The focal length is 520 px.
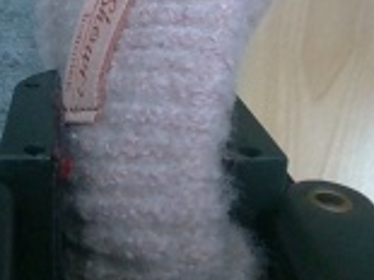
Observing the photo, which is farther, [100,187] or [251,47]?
[251,47]

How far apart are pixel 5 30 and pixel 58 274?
0.06 m

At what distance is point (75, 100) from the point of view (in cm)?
9.1

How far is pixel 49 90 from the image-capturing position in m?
0.09

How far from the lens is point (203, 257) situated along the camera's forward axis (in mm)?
80

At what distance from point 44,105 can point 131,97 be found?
1.5 centimetres

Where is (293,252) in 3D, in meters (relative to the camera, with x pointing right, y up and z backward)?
(0.013, -0.014, -0.074)

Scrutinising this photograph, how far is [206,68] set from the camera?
8.8 cm

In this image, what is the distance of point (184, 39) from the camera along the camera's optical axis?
8.9cm

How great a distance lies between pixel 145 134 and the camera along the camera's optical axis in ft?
0.28

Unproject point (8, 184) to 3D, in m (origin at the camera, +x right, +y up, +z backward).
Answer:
(-0.025, -0.007, -0.072)

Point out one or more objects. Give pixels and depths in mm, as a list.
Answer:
- fuzzy lilac cuff (162,37): 90 mm

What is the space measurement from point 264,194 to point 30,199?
0.113ft

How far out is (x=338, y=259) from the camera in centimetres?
6.7

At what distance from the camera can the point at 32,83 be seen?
0.315 feet

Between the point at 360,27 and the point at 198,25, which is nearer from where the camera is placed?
the point at 198,25

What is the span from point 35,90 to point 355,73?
203 millimetres

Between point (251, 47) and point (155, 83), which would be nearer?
point (155, 83)
